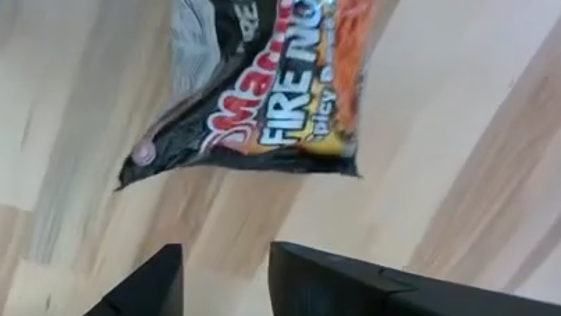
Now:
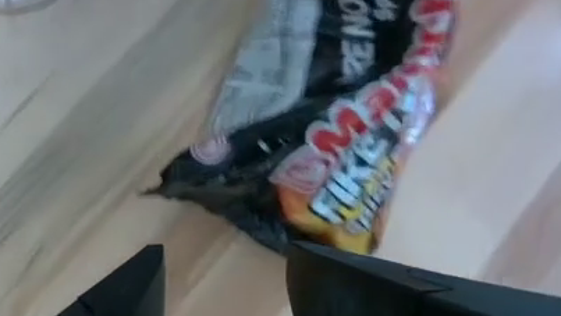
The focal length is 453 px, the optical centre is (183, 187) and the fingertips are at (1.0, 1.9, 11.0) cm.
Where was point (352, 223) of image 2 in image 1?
[310, 137]
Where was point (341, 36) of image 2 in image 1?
[232, 2]
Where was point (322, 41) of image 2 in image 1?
[218, 5]
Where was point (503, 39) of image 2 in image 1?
out of view
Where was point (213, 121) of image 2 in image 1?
[172, 85]
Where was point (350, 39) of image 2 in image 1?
[239, 4]
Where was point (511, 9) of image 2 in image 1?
out of view
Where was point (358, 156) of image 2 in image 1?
[286, 93]
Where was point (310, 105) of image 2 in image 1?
[220, 76]
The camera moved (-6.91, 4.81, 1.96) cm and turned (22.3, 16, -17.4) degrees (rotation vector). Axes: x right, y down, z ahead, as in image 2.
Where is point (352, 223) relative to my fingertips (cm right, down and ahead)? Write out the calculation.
Same point in image 1: (310, 137)
Lens distortion: small
Corrected for the turn = (310, 137) rotated by (-22.3, -16, 17.4) degrees = (165, 336)
Shift in x = 165 - 352 = -187 px
Pixels from centre = 165 - 183 = -18 px
Depth = (focal length * move right - pixels from centre * move ahead) / shift = (453 * (-6.91) - (-18) * 1.96) / (-187) = (-3130.23 - (-35.28)) / (-187) = -3094.95 / (-187) = 16.6 cm
Right of the camera = (x - centre x) * depth / focal length = (352 - 183) * 16.6 / 453 = 6.2 cm
Down from the camera = (y - centre y) * depth / focal length = (223 - 187) * 16.6 / 453 = 1.3 cm
Offset = (right, down, depth) - fingertips = (6.2, 1.3, 16.6) - (1.0, 1.9, 11.0) = (5.2, -0.6, 5.6) cm
Between the fingers? no
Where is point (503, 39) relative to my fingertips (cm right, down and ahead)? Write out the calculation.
Same point in image 1: out of view, so can't triangulate
Depth by eye ~ 23.4 cm
Right of the camera ~ 16.8 cm
Down from the camera ~ -7.7 cm
Offset = (right, down, depth) - fingertips = (16.8, -7.7, 23.4) - (1.0, 1.9, 11.0) = (15.8, -9.6, 12.4) cm
Between the fingers? no
